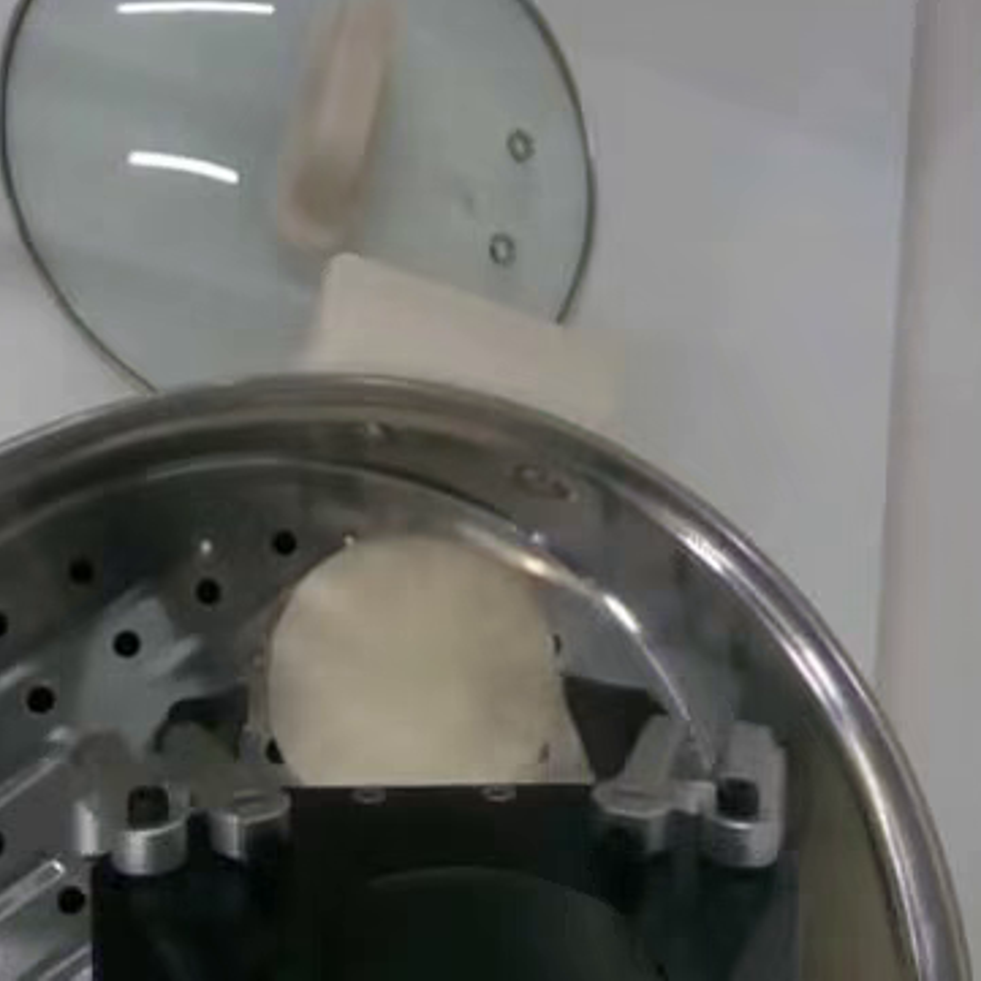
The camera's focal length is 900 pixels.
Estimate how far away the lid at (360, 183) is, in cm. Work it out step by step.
True size: about 28.2 cm
Edge pixels: (6, 183), (591, 183)
Size in pixels = 591 - 6 = 585 px
Distance = focal length * true size / size in pixels = 900 * 28.2 / 585 = 43.4 cm
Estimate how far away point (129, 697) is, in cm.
23.2
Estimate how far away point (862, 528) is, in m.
0.48
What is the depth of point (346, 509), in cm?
25.4
